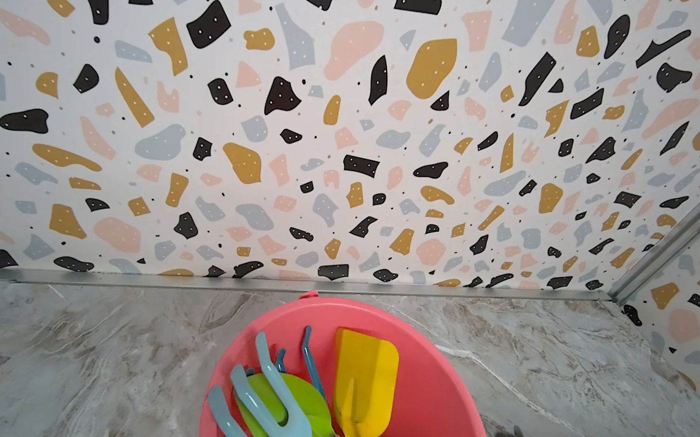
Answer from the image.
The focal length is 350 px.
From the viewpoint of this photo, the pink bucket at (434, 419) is 29.5 centimetres away.
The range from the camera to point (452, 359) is 52.3 centimetres.
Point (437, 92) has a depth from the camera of 45.7 centimetres.
